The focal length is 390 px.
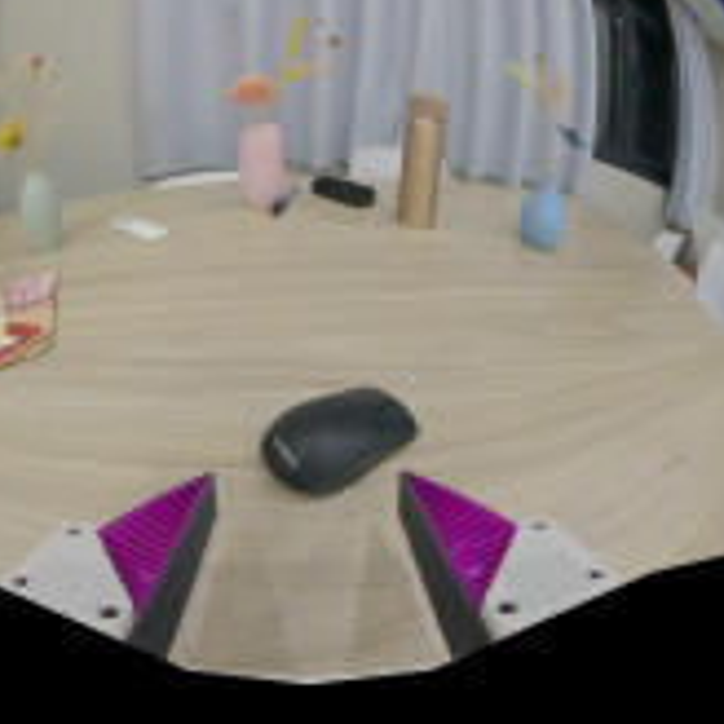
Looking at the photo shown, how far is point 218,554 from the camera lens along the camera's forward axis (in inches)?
7.48

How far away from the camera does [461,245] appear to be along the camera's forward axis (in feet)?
1.847

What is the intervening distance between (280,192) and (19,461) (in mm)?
565

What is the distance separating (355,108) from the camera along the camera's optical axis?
0.996 metres

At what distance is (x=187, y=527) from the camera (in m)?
0.107

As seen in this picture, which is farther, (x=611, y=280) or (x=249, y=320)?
(x=611, y=280)

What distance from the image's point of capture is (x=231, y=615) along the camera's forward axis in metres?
0.163

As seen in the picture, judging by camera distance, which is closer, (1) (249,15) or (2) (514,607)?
(2) (514,607)

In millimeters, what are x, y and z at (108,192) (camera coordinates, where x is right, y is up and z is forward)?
(-831, 562, 988)

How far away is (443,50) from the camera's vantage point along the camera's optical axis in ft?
3.043

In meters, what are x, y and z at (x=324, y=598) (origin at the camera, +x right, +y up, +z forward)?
(-0.016, -0.129, 0.180)

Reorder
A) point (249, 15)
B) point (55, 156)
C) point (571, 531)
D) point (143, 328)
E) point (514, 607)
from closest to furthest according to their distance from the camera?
point (514, 607)
point (571, 531)
point (143, 328)
point (249, 15)
point (55, 156)

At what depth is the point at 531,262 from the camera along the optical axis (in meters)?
0.548

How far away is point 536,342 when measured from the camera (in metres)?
0.386

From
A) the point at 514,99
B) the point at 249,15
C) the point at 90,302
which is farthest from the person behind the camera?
the point at 514,99

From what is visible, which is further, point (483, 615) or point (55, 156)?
point (55, 156)

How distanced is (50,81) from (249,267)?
115.2 cm

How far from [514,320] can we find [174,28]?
1.160 meters

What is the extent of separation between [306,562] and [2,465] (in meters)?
0.239

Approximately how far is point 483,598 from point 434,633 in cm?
12.7

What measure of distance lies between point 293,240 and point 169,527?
0.459 meters

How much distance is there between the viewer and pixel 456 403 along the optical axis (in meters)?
0.306

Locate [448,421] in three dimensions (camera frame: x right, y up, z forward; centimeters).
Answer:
(6.7, -4.6, 29.1)
